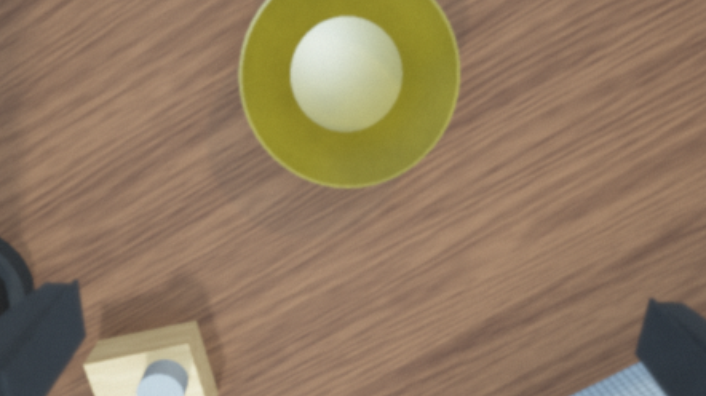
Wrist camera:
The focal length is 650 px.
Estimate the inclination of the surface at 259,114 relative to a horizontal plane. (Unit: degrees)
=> 50 deg
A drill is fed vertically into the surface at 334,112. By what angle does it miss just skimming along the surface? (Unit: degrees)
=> 90 deg
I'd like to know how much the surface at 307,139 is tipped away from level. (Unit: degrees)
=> 49 deg
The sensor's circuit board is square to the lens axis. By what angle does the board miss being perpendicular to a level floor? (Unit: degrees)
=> 74 deg
